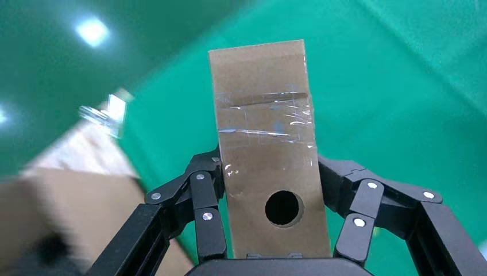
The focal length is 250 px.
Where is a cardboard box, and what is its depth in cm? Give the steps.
Location: (259, 74)
Opposite edges: (222, 159), (315, 147)
Apparent span = sqrt((315 - 222)^2 + (159 - 147)^2) = 94 px
Actual span ≈ 5.0 cm
Depth = focal length * actual span / apparent span = 250 * 5.0 / 94 = 13.3 cm
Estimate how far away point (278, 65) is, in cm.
13.0
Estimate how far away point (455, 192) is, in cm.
44.7
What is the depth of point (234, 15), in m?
0.49
